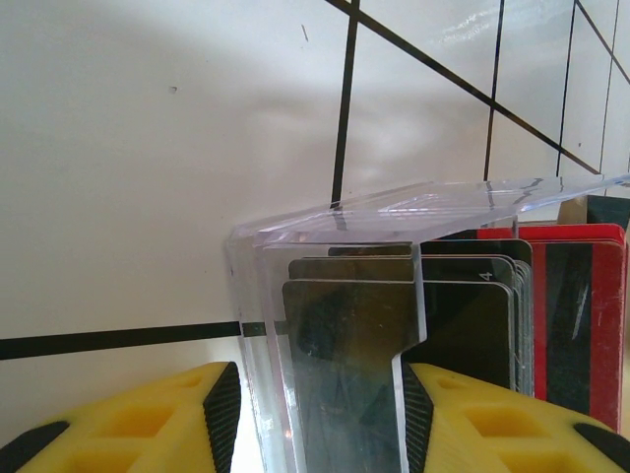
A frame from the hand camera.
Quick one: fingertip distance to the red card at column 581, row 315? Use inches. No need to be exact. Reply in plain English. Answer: From the end effector fingertips to the red card at column 581, row 315 it is 3 inches.
